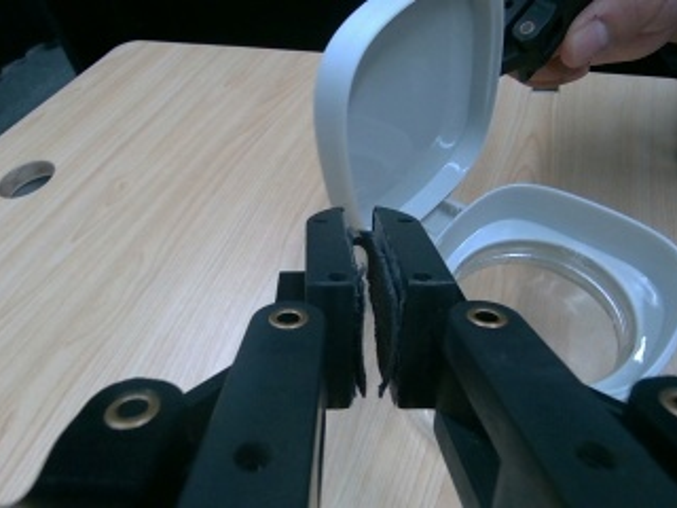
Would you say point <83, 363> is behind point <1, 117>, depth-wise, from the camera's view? no
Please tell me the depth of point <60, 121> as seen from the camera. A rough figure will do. 0.45 metres
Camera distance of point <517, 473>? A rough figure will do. 0.05 metres
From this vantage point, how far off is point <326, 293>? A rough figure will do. 0.08 metres
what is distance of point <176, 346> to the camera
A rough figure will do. 0.27 metres
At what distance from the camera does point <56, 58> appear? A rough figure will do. 1.86 metres
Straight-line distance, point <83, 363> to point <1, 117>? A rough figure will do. 1.79 metres
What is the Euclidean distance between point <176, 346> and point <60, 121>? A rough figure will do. 0.32 metres
